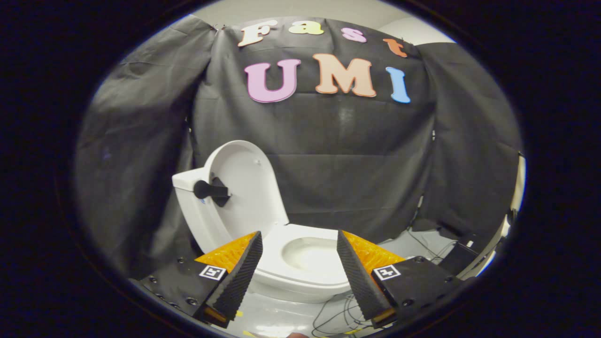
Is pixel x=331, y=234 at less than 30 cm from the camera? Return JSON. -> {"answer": false}
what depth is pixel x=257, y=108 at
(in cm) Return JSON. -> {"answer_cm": 72.7}
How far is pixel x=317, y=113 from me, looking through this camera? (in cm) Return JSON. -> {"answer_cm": 73.4}
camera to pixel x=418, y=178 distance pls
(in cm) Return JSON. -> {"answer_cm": 86.4}
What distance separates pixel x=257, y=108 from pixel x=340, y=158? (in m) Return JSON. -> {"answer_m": 0.550}
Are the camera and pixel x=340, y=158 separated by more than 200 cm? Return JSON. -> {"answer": false}
